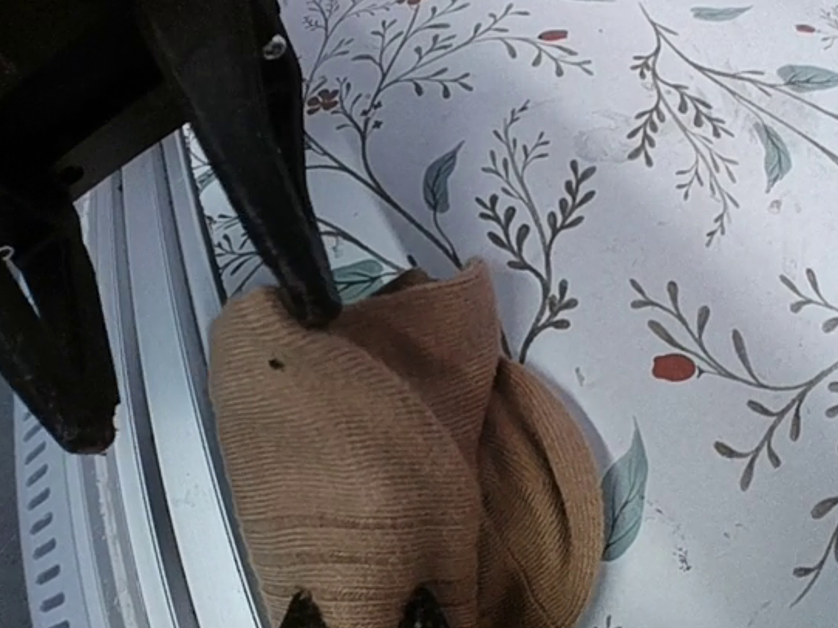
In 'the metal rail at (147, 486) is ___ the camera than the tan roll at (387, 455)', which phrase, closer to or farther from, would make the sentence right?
farther from
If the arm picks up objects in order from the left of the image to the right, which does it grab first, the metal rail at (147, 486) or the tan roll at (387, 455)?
the metal rail
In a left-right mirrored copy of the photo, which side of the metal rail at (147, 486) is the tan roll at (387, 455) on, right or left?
left
